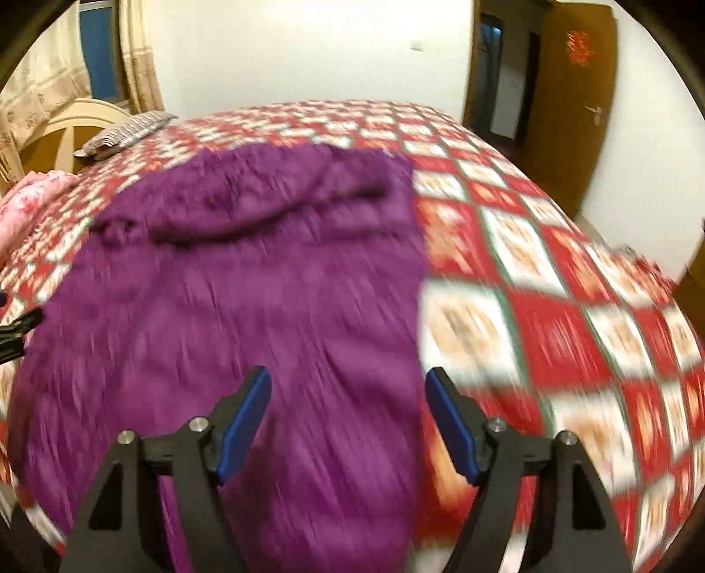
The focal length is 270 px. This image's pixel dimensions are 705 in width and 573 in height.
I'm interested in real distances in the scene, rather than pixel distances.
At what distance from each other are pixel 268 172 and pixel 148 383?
0.287 m

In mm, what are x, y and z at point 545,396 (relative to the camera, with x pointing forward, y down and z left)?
(137, 65, -136)

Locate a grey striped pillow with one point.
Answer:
(128, 132)

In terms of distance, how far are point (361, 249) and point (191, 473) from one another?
0.641 feet

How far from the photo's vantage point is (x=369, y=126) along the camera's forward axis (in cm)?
58.6

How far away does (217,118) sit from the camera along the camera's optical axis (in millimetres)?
913

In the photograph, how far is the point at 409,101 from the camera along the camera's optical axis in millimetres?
1662

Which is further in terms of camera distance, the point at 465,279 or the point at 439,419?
the point at 465,279

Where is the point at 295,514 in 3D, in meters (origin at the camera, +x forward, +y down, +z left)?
(0.098, 0.101, 0.023)

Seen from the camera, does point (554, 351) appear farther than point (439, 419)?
Yes

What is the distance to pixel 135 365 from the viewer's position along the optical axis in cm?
14.5

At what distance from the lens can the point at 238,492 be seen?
0.102m

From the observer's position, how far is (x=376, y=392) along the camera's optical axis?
0.142m

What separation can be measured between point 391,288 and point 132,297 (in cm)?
21.9

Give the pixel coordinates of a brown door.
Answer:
(569, 110)

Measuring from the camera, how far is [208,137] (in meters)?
0.617

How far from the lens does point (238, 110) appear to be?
3.438ft

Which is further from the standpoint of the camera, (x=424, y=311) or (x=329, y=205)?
(x=329, y=205)

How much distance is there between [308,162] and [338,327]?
0.840 ft
